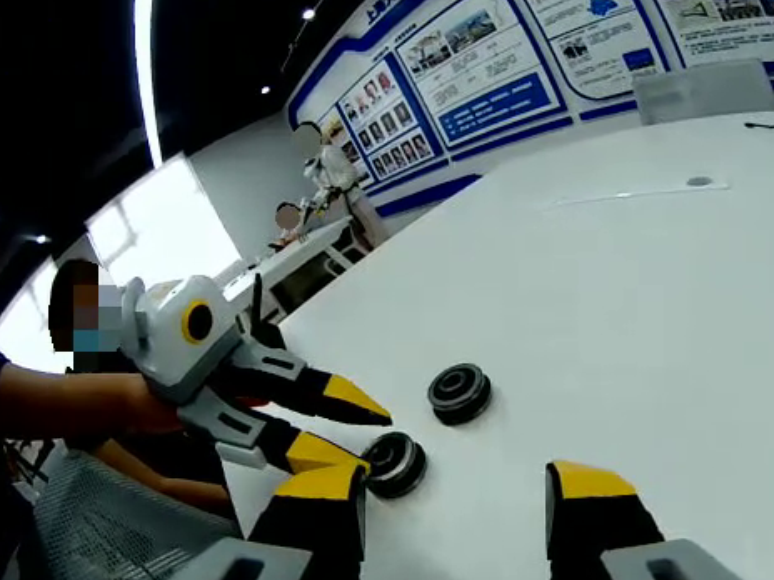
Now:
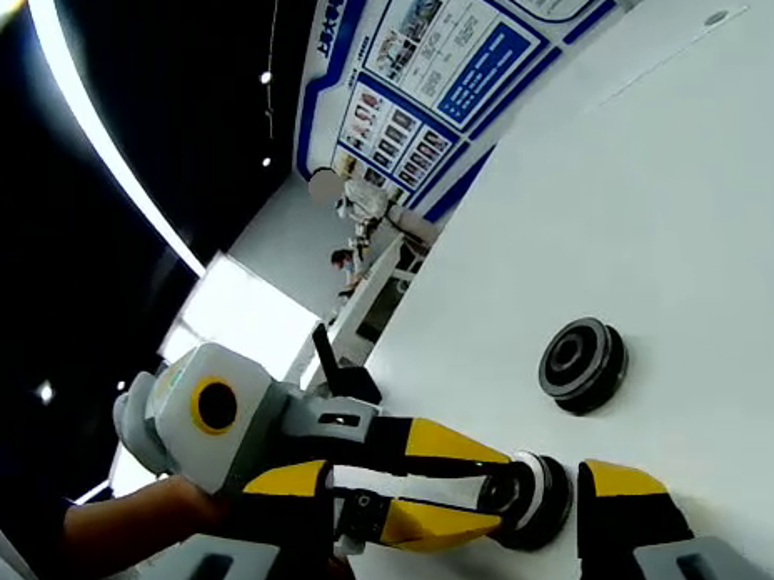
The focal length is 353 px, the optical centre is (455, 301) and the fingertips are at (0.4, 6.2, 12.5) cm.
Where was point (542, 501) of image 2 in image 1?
[403, 469]
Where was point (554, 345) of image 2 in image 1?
[446, 374]
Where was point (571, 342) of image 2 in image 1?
[457, 375]
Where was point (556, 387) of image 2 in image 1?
[437, 399]
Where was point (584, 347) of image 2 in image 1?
[465, 382]
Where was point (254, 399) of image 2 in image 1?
[222, 327]
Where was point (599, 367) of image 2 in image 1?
[469, 398]
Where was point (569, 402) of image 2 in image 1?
[441, 412]
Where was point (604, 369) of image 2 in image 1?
[472, 400]
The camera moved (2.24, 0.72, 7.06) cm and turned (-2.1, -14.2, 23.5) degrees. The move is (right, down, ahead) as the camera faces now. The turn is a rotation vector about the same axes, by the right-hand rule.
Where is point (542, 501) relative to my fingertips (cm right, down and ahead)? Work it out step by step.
Match in image 1: (403, 469)
Lens distortion: too large to triangulate
Estimated depth ≈ 11.4 cm
Right of the camera ≈ 3.2 cm
Down from the camera ≈ 7.5 cm
From the fingertips = (right, down, depth) − fingertips = (3.2, 7.5, 11.4) − (0.4, 6.2, 12.5) = (2.8, 1.3, -1.1) cm
Would the fingertips close on that exact spot? maybe
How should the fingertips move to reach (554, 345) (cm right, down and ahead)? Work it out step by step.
Match in image 1: (446, 374)
Lens distortion: small
Without the rotation = (446, 374) rotated by (2.1, 14.2, -23.5) degrees = (561, 343)
Disparity in x = 561 − 554 = 7 px, too small to triangulate
Estimated depth ≈ 16.6 cm
Right of the camera ≈ 4.8 cm
Down from the camera ≈ 2.2 cm
From the fingertips = (right, down, depth) − fingertips = (4.8, 2.2, 16.6) − (0.4, 6.2, 12.5) = (4.4, -4.0, 4.1) cm
Would the fingertips close on that exact spot? no
